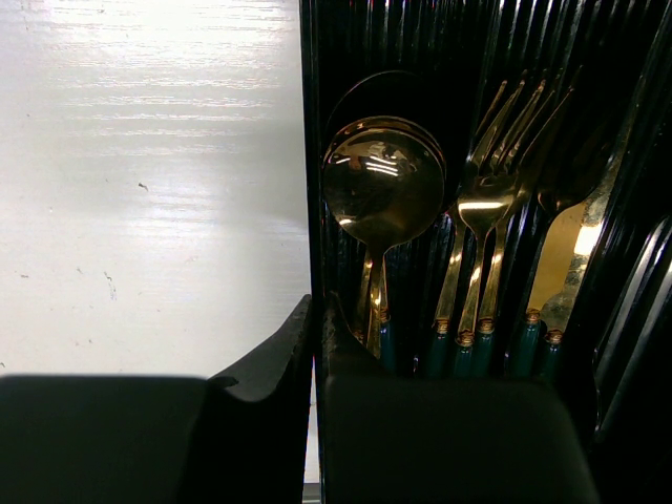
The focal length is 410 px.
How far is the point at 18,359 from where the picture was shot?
0.20m

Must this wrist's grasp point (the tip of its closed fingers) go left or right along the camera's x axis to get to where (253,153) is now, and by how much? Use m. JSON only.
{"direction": "left", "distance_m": 0.024}

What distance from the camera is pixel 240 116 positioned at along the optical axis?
14.4 centimetres

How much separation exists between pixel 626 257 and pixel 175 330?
0.20 m

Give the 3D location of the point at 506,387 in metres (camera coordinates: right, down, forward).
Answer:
(0.014, 0.011, 0.033)

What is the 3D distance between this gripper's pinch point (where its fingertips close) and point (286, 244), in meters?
0.04

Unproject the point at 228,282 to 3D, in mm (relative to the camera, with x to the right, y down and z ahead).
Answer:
(-48, 12, 182)

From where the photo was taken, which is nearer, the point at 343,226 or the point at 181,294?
the point at 343,226

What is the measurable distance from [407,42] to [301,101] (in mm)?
39

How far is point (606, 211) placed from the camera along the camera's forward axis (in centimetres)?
16.0

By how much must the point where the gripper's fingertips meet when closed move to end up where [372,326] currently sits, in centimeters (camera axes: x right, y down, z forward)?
(2.2, 1.3, 2.7)

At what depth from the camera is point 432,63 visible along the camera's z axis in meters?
0.13

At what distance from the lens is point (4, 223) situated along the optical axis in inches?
6.41

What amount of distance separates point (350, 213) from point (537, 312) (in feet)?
0.34

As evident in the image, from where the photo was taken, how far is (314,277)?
17.8 cm

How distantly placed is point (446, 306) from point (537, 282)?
0.04 m

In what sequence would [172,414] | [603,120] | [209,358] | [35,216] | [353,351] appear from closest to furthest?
[172,414]
[353,351]
[603,120]
[35,216]
[209,358]

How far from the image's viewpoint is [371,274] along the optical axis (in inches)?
6.44

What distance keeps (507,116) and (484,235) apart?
4.5 cm

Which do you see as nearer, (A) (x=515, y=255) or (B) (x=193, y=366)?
(A) (x=515, y=255)

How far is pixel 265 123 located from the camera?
0.478ft

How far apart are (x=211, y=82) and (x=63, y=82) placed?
0.161ft

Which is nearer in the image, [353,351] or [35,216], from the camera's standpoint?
[353,351]

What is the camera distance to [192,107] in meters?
0.14

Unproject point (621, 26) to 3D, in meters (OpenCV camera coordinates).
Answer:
(0.089, -0.071, 0.127)

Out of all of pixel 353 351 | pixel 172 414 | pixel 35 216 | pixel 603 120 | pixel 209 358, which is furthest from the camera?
pixel 209 358

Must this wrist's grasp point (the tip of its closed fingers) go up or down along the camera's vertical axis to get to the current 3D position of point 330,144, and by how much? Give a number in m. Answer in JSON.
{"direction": "up", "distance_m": 0.054}
